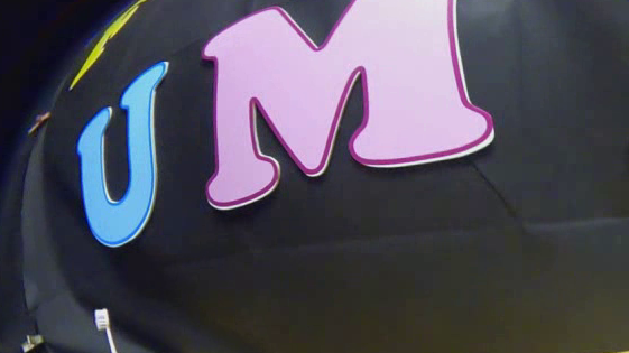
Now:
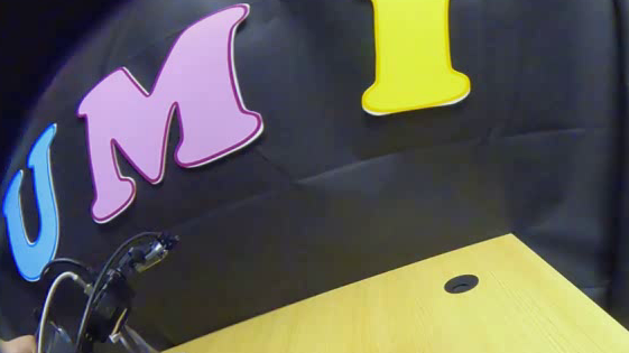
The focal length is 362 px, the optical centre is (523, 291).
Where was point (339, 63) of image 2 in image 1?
[605, 75]
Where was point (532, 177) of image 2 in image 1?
out of view
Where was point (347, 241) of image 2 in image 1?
[563, 314]
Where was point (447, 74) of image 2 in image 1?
out of view
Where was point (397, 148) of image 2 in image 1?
out of view
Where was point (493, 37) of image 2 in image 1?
out of view
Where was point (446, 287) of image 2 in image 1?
out of view
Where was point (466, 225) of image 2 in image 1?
out of view
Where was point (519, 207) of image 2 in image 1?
out of view
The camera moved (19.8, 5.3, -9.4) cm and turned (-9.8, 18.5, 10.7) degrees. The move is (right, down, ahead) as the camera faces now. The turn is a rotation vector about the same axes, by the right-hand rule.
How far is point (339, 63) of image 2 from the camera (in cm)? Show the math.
In image 1: (605, 75)
Lens distortion: too large to triangulate
Estimated depth: about 36.2 cm
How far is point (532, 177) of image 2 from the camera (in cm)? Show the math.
In image 1: out of view, so can't triangulate
Estimated depth: about 61.7 cm
